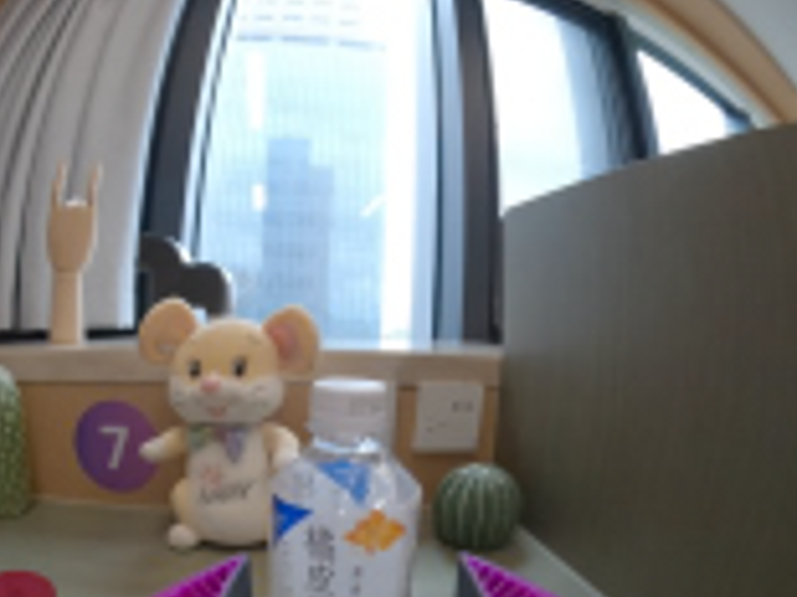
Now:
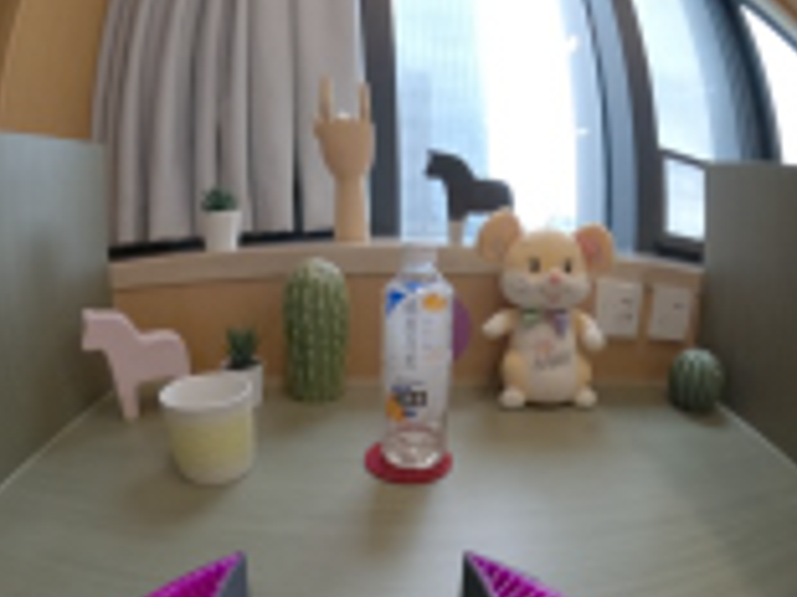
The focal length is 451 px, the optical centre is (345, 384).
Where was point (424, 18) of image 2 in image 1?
[242, 93]
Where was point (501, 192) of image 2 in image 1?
[211, 280]
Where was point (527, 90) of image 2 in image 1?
[346, 167]
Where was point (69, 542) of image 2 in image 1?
out of view
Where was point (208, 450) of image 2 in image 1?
out of view
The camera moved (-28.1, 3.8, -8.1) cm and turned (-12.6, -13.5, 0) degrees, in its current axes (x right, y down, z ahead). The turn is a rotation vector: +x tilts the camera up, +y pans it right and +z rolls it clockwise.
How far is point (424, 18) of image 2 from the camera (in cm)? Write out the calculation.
Match in image 1: (242, 93)
Lens distortion: too large to triangulate
Depth by eye ≈ 94.0 cm
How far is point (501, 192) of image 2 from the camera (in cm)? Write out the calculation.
Match in image 1: (211, 280)
Lens distortion: too large to triangulate
Depth by eye ≈ 61.2 cm
